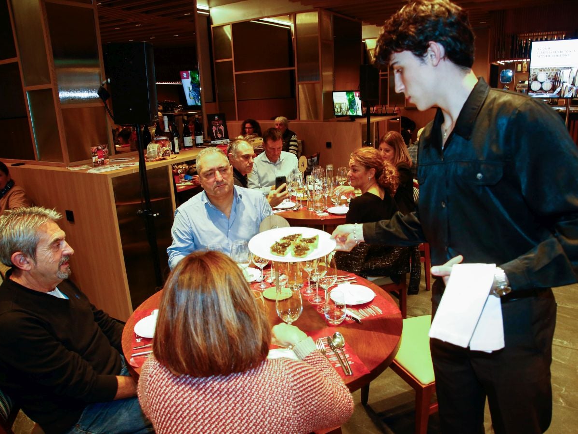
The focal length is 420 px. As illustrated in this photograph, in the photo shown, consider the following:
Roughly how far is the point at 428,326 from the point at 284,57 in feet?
29.4

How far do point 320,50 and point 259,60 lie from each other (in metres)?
2.40

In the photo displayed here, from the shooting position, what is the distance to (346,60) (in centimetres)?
953

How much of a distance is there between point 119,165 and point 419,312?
9.50 ft

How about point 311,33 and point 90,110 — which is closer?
point 90,110

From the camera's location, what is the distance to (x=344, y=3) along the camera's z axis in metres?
7.09

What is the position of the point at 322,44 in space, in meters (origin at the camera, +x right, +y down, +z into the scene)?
(0.61, -3.15, 7.58)

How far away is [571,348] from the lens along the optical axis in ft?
10.1

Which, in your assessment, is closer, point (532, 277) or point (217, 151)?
point (532, 277)

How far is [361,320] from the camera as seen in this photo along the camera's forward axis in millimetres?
1814

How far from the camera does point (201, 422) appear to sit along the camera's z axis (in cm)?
104

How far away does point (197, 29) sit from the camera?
5.05 meters

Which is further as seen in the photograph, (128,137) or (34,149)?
(128,137)

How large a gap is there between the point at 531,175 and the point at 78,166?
3503 mm

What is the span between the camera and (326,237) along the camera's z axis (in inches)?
80.4

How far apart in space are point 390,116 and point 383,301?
8.11 metres

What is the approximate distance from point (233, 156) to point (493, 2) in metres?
6.59

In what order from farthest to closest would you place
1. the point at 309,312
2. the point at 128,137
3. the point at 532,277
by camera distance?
1. the point at 128,137
2. the point at 309,312
3. the point at 532,277

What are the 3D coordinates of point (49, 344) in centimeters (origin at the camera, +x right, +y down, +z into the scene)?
(-95, 50, 164)

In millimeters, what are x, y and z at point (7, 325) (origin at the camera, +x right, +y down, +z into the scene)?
(-1067, 411, 1574)

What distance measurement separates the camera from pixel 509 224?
1197 millimetres

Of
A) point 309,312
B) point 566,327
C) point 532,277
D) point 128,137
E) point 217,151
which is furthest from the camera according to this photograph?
point 128,137

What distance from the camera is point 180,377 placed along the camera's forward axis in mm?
1088
